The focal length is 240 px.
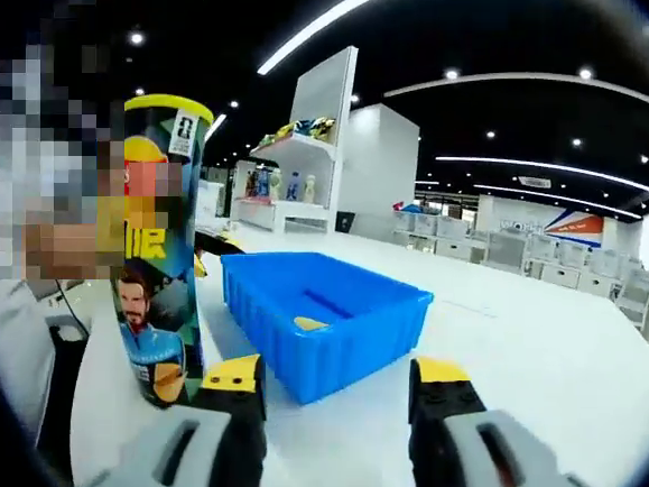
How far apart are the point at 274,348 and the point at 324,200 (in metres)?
1.254

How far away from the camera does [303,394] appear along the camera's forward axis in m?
0.149

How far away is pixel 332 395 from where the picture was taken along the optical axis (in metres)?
0.168

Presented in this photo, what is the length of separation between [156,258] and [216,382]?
7.3 cm

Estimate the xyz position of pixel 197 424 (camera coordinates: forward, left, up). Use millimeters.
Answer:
(47, 39, -53)

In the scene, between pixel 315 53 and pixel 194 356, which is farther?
pixel 315 53

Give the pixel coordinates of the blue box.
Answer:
(323,319)

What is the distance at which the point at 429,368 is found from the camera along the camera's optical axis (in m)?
0.081

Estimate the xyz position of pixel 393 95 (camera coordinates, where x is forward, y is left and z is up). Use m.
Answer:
(2.858, -0.974, 2.161)

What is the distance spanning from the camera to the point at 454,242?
2.188m

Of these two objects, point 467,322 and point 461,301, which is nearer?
point 467,322

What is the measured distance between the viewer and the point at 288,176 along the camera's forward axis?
5.198 ft

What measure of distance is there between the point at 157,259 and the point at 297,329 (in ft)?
0.312

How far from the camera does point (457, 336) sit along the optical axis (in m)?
0.274

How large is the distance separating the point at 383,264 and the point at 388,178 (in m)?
2.726

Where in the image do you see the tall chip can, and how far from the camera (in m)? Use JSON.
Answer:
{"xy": [158, 257], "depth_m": 0.105}

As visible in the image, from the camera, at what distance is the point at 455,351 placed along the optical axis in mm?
234

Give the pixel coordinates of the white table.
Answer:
(553, 369)

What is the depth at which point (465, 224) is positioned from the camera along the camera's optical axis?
92.38 inches

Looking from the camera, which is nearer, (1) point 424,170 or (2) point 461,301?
(2) point 461,301
